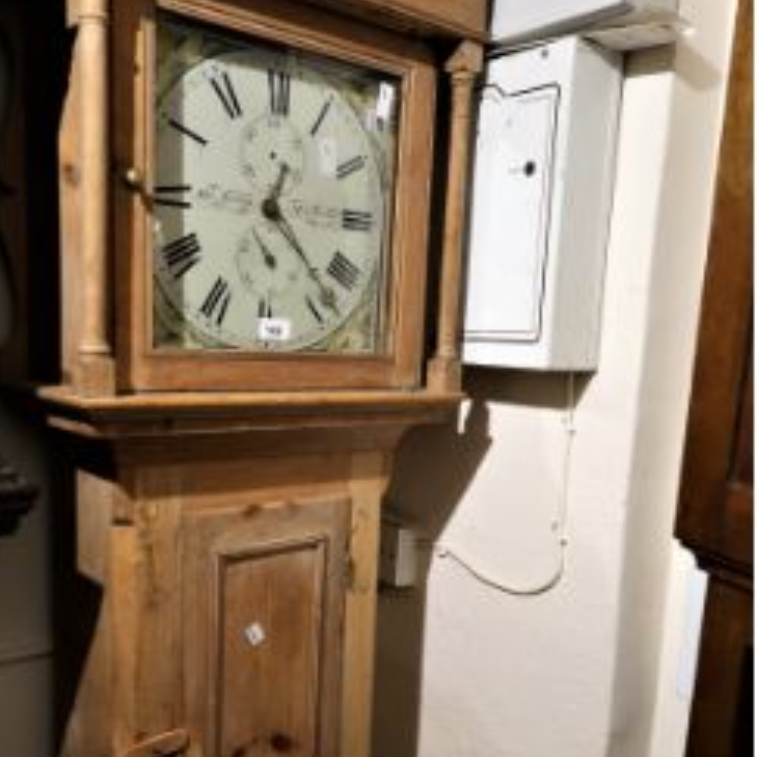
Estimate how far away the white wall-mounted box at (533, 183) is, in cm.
105.5
